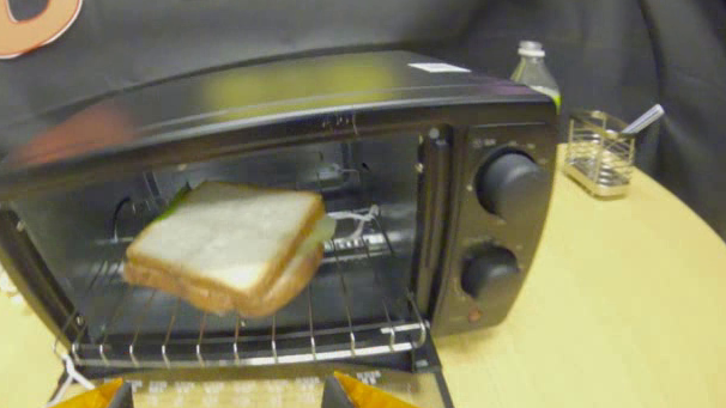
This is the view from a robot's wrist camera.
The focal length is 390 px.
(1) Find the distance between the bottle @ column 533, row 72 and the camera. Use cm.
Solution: around 37.7 cm
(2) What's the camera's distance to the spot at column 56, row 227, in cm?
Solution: around 20.0 cm
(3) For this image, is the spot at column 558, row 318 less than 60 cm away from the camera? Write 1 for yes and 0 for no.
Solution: 1
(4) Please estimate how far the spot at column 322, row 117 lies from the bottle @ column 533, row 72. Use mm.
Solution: around 329 mm
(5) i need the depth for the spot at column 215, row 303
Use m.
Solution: around 0.193 m
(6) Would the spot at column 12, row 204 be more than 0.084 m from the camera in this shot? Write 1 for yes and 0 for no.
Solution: 1
